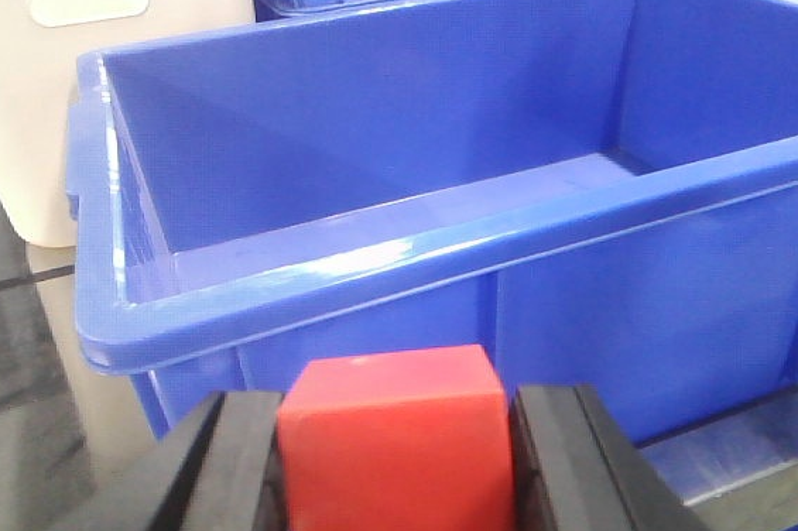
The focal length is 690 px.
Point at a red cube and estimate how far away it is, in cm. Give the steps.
Location: (396, 487)
Edge pixels: (286, 499), (512, 479)
Size in pixels = √((512 - 286)² + (499 - 479)²) = 227 px
Real size ≈ 3.4 cm
Distance from the camera = focal length · real size / size in pixels = 690 · 3.4 / 227 = 10.3 cm
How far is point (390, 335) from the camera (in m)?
0.267
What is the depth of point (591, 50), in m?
0.618
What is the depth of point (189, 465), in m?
0.091
